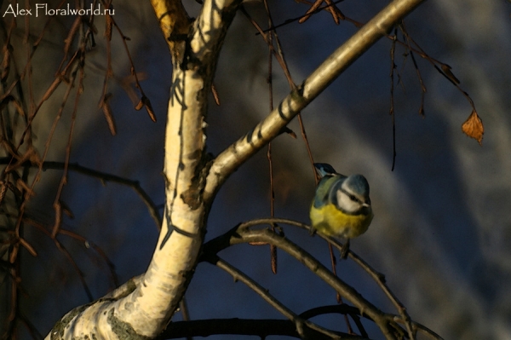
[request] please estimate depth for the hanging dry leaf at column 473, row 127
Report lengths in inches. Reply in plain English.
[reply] About 25.4 inches.
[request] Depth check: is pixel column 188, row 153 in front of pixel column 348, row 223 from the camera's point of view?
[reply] yep
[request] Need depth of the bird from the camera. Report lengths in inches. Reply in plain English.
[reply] About 29.4 inches.
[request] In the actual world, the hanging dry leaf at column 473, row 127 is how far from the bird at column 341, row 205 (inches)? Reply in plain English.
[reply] Around 6.2 inches, point to point.
